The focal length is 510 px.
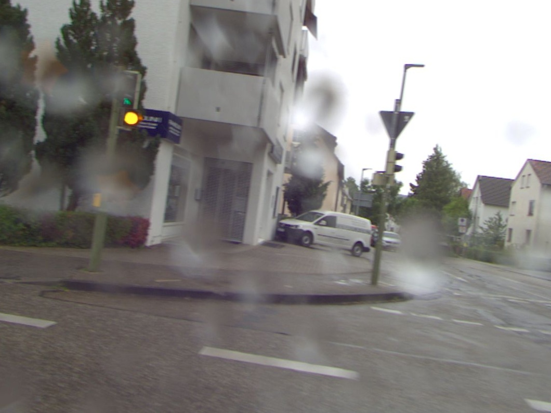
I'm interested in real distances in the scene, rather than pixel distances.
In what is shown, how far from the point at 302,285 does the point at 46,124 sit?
5.82 meters

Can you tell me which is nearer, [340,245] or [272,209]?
[272,209]

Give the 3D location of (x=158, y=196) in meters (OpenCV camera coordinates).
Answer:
(-2.85, -0.23, 12.53)

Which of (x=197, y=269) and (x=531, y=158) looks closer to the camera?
(x=197, y=269)

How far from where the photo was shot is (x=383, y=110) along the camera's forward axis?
11.9m

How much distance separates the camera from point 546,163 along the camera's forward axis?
51467 mm

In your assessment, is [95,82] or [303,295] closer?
[303,295]

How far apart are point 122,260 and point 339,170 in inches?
1642

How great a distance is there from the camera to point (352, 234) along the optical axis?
2379cm

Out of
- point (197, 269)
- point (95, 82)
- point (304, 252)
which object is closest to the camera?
point (197, 269)

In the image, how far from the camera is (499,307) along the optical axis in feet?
37.7

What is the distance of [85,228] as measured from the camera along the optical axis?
9.99 m

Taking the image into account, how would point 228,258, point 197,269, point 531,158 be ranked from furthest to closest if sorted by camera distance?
point 531,158
point 228,258
point 197,269

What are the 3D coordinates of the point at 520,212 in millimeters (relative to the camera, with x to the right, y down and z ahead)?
(25285, 560, 52953)

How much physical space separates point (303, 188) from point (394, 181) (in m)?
13.3

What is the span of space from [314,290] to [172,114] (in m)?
5.61

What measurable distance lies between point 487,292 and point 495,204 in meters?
56.4

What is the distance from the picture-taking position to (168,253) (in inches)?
445

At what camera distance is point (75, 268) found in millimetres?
8046

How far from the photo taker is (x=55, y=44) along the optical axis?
10.1 m

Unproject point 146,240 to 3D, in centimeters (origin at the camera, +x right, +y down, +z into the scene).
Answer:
(-300, 77, 1196)

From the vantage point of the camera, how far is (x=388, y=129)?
11781 millimetres

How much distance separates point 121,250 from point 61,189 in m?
1.69
